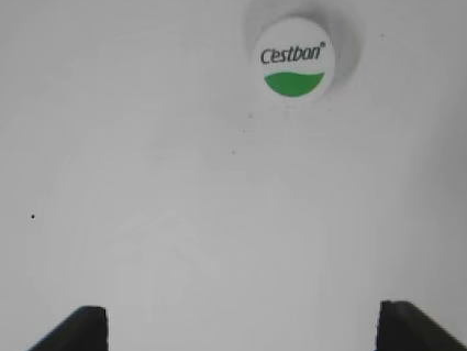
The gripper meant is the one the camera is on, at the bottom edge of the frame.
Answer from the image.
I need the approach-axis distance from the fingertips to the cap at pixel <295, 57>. Approx. 9.3 centimeters.
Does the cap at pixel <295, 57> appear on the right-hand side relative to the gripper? Yes.
